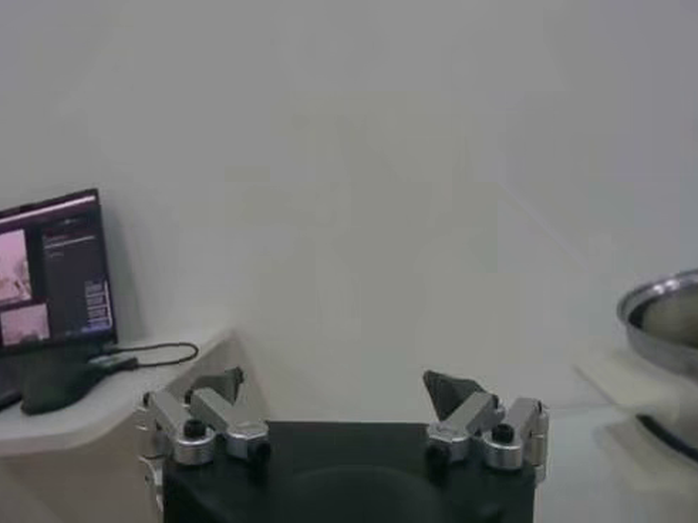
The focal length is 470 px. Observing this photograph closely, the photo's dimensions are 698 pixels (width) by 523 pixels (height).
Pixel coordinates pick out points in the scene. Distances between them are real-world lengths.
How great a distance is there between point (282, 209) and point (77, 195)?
1.174ft

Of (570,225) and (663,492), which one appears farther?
(570,225)

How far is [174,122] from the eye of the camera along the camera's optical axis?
2.446 ft

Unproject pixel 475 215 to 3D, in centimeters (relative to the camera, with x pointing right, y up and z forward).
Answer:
(17.9, 6.6, 68.0)

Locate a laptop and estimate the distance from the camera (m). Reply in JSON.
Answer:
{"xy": [24, 277], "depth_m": 0.777}

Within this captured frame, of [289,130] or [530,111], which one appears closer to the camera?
[530,111]

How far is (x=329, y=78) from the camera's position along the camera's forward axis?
2.294 feet

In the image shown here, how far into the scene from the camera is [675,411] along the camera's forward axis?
29.8 centimetres

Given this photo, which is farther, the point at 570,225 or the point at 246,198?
the point at 246,198

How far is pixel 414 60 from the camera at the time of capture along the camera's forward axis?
67.7cm

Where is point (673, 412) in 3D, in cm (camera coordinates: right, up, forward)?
(19.9, -9.3, 29.9)

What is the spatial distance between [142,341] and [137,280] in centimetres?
10.5

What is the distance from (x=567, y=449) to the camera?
0.585 m

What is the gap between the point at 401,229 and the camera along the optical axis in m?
0.698

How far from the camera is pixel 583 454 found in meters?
0.572

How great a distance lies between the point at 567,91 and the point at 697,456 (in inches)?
19.50

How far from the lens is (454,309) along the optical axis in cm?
69.3

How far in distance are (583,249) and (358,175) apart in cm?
32.9
